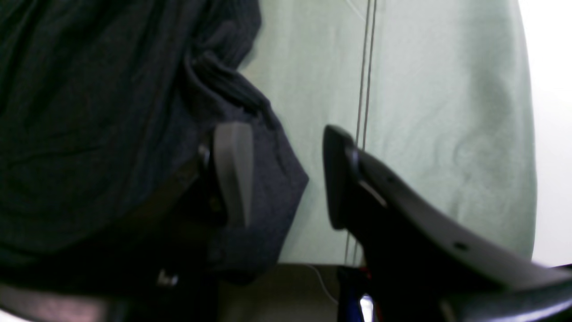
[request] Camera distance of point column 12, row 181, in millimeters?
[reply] approx. 216 millimeters
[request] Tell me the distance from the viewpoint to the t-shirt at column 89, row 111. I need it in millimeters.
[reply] approx. 228 millimeters
